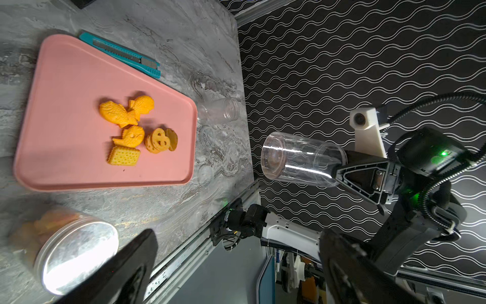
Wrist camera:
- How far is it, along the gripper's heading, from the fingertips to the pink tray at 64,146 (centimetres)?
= 16.4
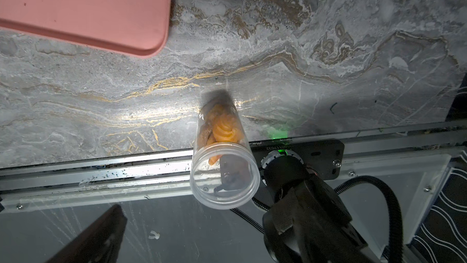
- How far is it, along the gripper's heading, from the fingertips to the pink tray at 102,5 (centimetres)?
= 17.8
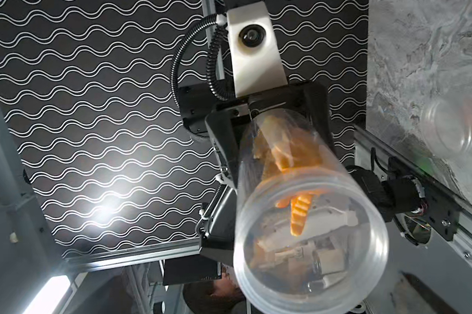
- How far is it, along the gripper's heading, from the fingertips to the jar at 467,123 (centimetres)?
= 18.3
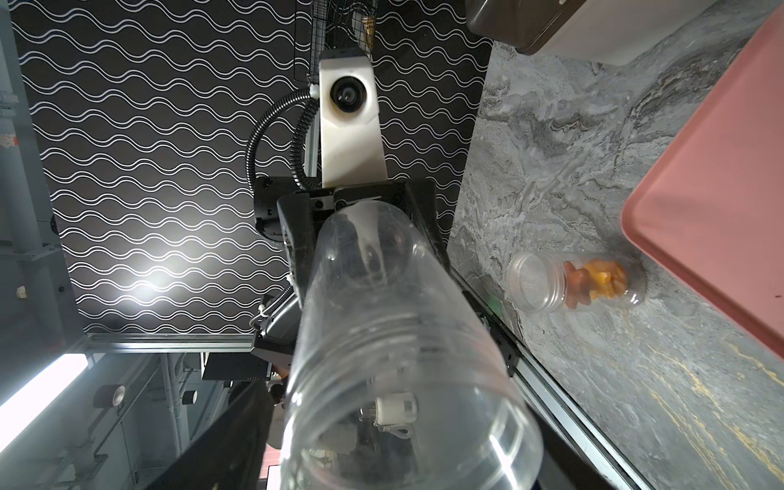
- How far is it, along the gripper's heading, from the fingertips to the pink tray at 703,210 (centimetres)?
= 18.1
